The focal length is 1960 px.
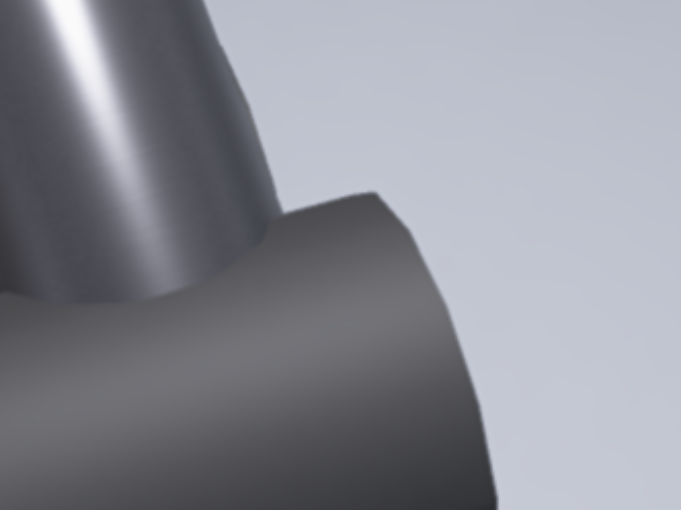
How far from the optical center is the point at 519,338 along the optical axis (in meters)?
0.692

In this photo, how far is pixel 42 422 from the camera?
14.34 inches

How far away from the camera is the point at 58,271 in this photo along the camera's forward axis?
0.386m

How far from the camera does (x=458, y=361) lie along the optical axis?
14.98 inches

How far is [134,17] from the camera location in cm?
39.7

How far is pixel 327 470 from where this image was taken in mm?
373
